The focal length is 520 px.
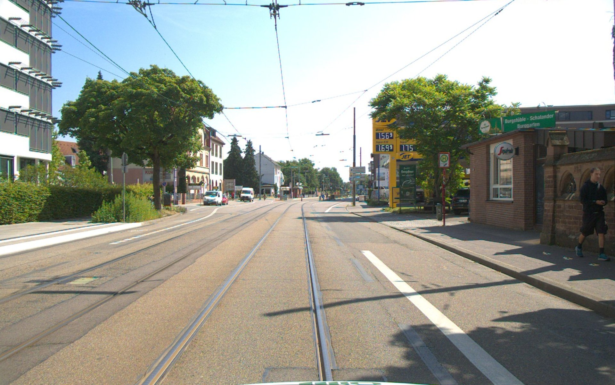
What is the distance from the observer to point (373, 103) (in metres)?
35.6

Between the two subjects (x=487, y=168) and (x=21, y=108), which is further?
(x=21, y=108)

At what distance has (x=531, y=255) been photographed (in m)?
12.1

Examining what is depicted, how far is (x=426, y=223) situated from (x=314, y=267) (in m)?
15.5

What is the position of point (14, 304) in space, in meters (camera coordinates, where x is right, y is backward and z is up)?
(-4.31, -7.47, -1.59)

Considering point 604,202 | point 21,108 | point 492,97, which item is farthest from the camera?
point 21,108

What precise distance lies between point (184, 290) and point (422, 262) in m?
5.77

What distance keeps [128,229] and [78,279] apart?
1583 centimetres

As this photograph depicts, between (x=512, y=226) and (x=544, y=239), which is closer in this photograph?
(x=544, y=239)

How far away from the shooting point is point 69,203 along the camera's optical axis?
29.6 meters

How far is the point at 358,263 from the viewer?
11.5 meters

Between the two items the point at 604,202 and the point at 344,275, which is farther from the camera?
the point at 604,202

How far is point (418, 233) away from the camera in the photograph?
1950 centimetres

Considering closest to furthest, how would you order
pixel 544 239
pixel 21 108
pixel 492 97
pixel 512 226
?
pixel 544 239 < pixel 512 226 < pixel 492 97 < pixel 21 108

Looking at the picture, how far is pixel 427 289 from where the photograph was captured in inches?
332

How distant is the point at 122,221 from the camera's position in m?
26.3

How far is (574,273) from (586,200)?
2.14 metres

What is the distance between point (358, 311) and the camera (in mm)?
6827

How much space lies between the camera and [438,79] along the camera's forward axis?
119 feet

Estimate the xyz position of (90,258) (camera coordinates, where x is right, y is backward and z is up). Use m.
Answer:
(-5.69, -13.23, -1.67)

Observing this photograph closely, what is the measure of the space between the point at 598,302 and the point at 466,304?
6.11 ft

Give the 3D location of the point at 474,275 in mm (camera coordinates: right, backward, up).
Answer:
(3178, -10127, -1605)

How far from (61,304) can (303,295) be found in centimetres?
353
